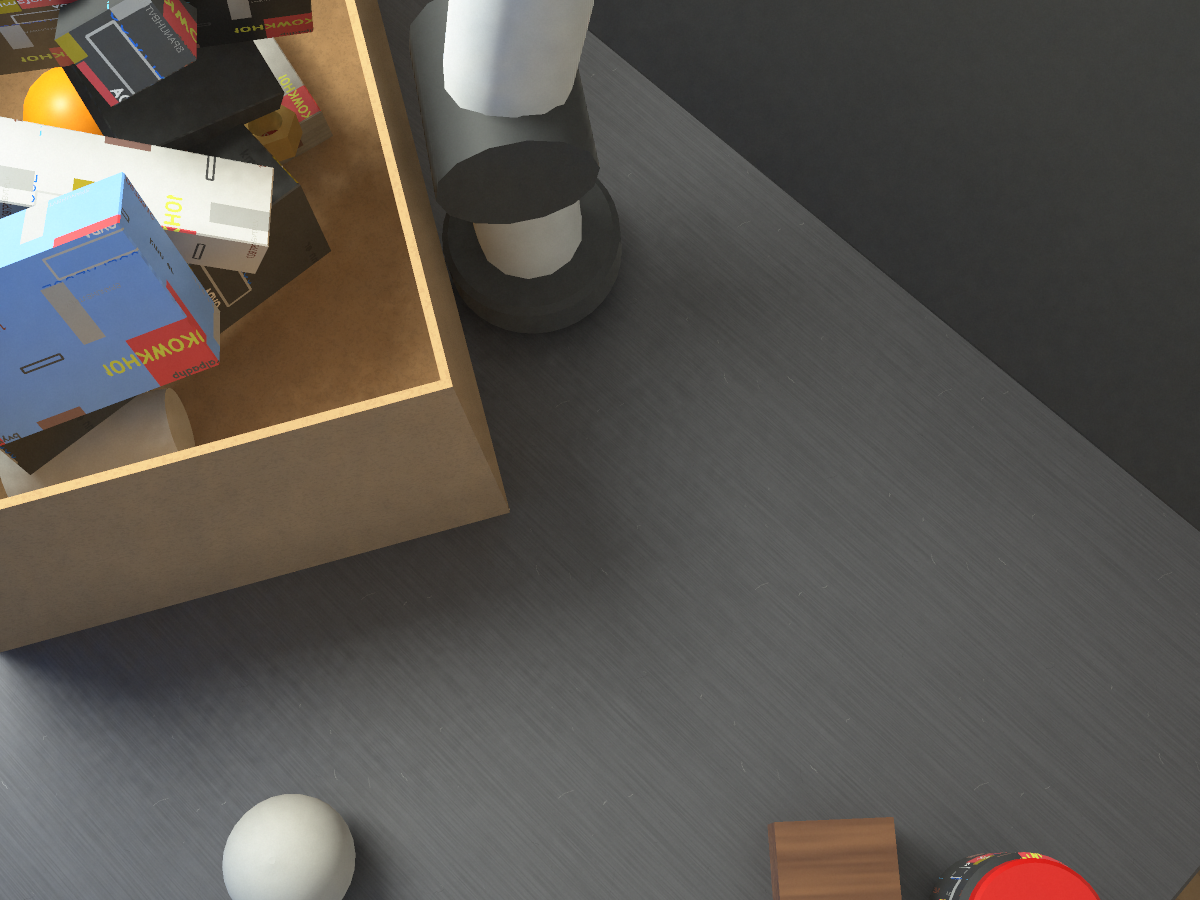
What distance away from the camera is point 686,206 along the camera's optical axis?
2.770ft

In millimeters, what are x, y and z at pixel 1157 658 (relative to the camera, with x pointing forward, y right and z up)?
(754, 303, -113)

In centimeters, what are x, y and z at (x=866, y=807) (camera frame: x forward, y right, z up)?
(74.0, 14.2, -19.0)

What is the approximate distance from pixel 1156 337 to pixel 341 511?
78.1 cm

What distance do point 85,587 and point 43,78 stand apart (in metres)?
0.311

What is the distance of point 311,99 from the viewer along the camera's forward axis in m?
0.839

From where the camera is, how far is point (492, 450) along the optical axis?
78.5 centimetres

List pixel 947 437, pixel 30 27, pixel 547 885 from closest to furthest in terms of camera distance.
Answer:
pixel 30 27 < pixel 547 885 < pixel 947 437

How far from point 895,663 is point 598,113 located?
0.380 metres

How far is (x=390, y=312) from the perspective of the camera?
83.1 cm

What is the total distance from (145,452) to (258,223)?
0.160 m

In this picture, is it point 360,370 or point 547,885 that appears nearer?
point 547,885

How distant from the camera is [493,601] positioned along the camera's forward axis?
2.562 ft

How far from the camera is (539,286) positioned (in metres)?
0.796

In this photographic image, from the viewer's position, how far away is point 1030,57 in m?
1.026

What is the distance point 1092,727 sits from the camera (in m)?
0.746

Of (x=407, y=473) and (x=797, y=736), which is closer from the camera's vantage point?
(x=407, y=473)
